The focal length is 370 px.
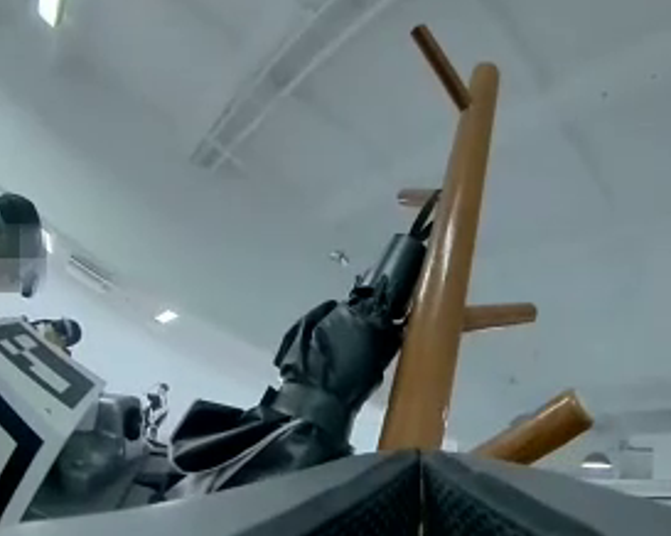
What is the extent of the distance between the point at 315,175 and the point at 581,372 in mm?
4363

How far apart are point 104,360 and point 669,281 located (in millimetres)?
8279

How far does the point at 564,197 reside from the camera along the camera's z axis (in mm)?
2595

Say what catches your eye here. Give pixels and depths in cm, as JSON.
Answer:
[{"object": "hanging umbrella", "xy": [330, 345], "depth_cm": 21.3}, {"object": "pole", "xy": [443, 224], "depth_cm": 21.1}]

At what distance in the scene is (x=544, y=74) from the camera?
1920 millimetres

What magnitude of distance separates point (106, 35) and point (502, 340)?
5.403m

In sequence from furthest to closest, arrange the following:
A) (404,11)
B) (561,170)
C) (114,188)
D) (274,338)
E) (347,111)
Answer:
1. (274,338)
2. (114,188)
3. (347,111)
4. (561,170)
5. (404,11)

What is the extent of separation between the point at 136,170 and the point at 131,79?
0.852 meters

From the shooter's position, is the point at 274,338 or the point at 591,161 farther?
the point at 274,338

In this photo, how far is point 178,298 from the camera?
3693 millimetres

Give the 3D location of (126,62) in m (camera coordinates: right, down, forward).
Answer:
(-1.942, -1.788, 2.990)

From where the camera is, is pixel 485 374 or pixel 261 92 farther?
pixel 485 374

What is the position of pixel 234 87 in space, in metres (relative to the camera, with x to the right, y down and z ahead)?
(-0.824, -1.387, 2.758)

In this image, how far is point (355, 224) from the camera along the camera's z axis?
12.853 ft

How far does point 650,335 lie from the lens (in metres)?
3.272

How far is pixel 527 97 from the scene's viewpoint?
2.096m

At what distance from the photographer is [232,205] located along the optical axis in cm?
385.6

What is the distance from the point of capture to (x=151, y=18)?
8.233 feet
